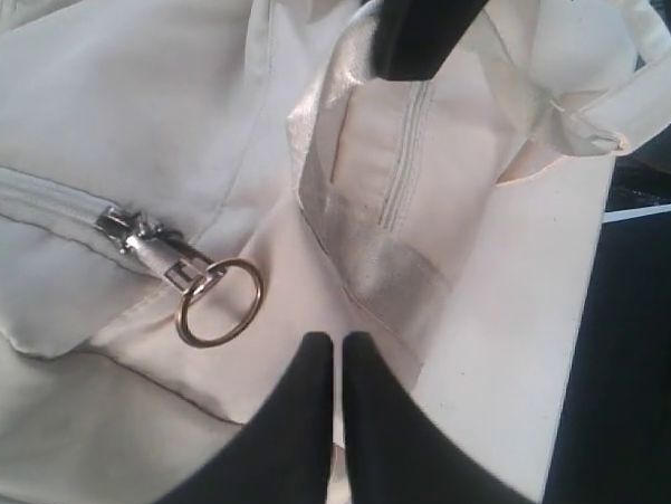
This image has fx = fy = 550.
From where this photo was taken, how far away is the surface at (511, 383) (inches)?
12.7 inches

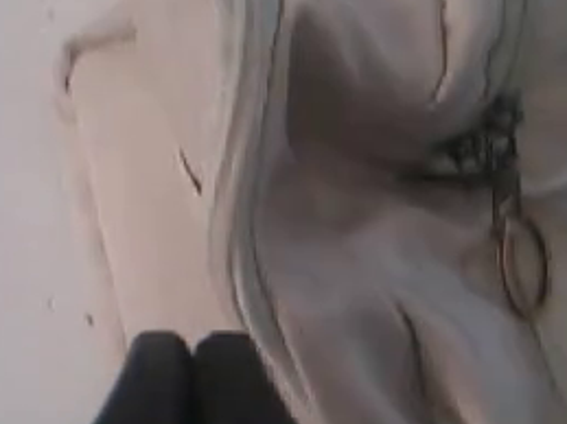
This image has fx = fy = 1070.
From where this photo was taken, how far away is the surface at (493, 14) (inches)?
10.1 inches

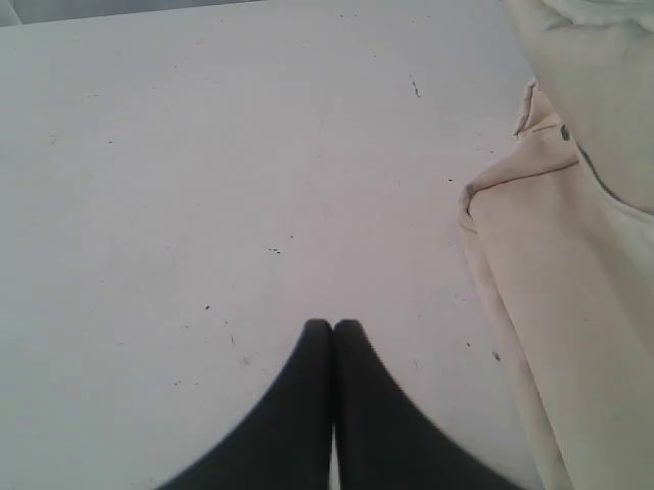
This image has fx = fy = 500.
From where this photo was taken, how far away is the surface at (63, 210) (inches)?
14.8 inches

